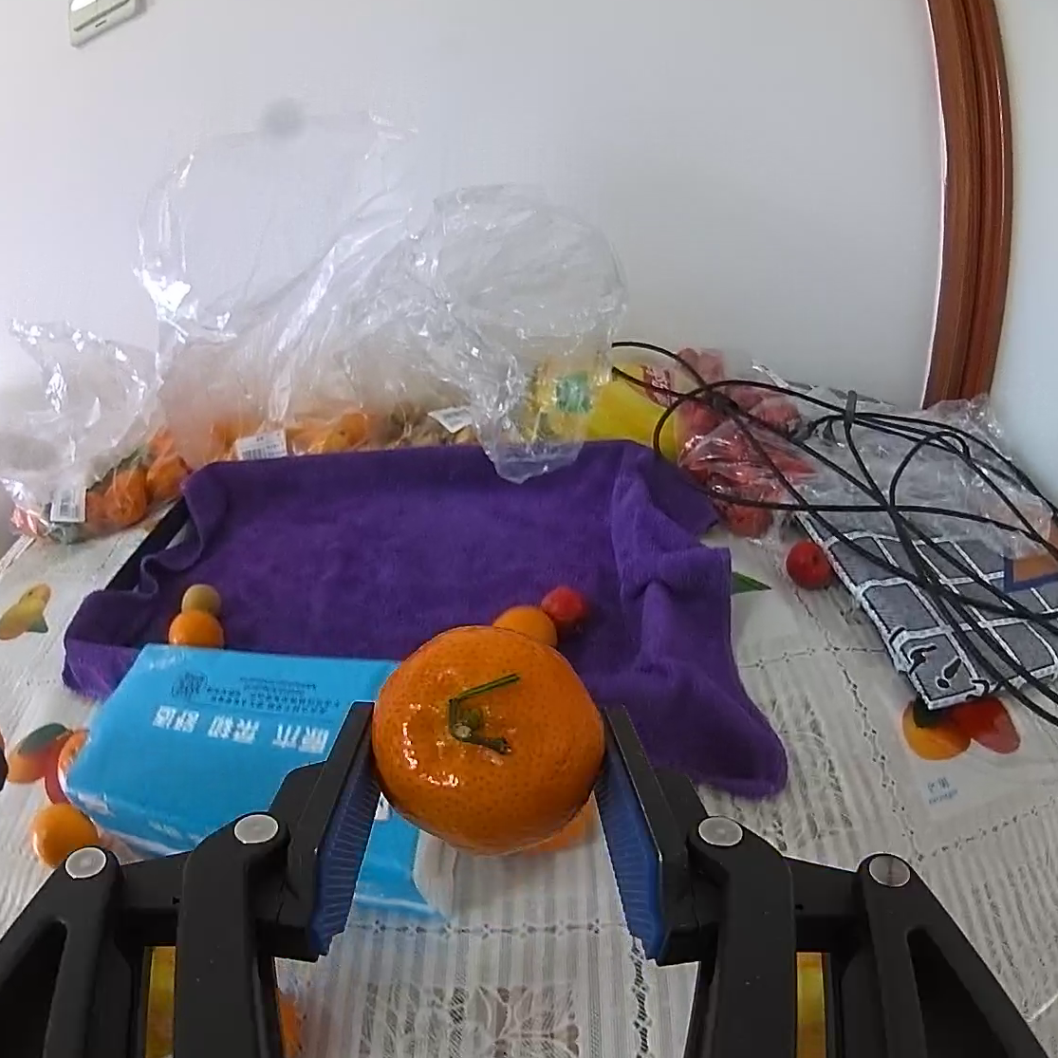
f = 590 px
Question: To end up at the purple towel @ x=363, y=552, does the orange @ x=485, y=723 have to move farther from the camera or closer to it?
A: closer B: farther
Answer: B

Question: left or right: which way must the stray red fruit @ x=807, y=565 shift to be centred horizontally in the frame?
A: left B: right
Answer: A

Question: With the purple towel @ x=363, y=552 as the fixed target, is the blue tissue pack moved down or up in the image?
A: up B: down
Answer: A

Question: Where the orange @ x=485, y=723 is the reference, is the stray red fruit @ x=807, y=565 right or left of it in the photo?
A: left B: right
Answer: B

